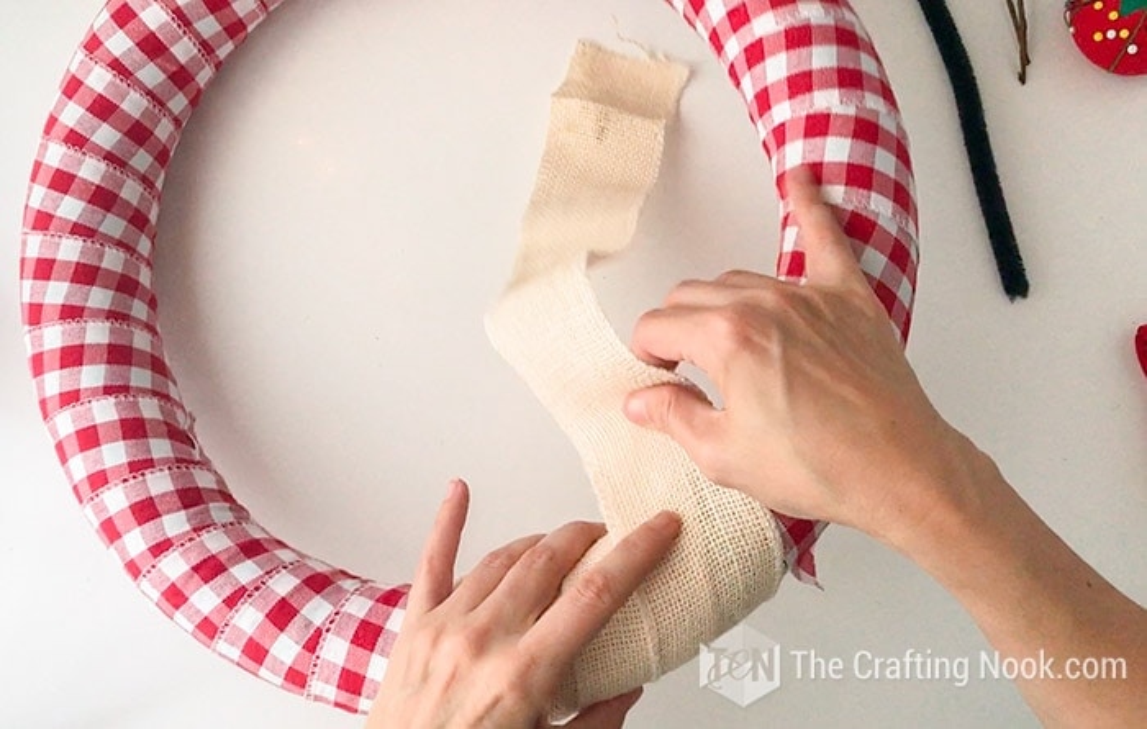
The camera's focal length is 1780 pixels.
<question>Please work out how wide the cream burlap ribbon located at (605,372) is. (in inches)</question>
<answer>Approximately 1.7 in</answer>
